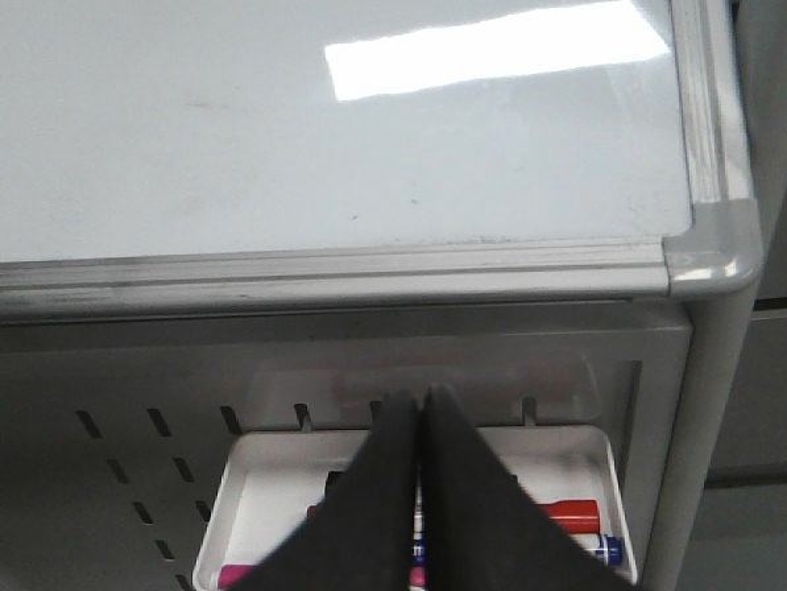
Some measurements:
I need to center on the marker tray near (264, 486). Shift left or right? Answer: Left
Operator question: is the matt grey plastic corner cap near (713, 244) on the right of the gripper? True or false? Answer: True
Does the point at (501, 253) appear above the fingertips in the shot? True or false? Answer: True
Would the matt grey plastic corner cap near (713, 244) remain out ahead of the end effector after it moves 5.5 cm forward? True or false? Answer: True
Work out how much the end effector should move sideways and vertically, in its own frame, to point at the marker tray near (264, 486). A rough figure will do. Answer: 0.09 m left; 0.16 m down
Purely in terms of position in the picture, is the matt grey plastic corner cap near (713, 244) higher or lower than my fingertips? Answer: Higher
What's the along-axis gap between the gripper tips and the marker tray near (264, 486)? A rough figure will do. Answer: About 0.19 m
